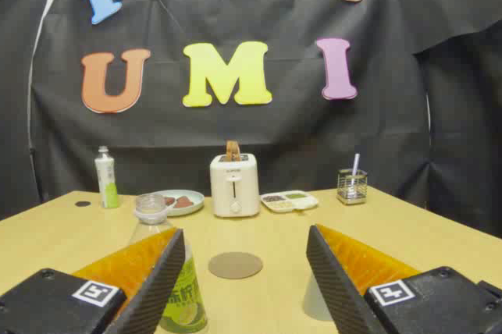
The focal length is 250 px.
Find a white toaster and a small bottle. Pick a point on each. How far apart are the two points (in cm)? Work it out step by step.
White toaster: pixel (233, 174), depth ≈ 61.1 cm
Small bottle: pixel (105, 162), depth ≈ 63.8 cm
Difference across the image ≈ 37.8 cm
Depth difference = 63.8 − 61.1 = 2.7 cm
Total distance = √(difference across the image² + depth difference²) = √(37.8² + 2.7²) = 37.9 cm
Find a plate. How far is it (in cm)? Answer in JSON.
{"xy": [174, 193], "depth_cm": 78.3}
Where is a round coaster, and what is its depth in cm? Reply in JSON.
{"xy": [229, 265], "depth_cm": 37.4}
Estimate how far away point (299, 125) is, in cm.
91.9
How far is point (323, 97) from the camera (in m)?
0.934
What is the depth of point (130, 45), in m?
0.889
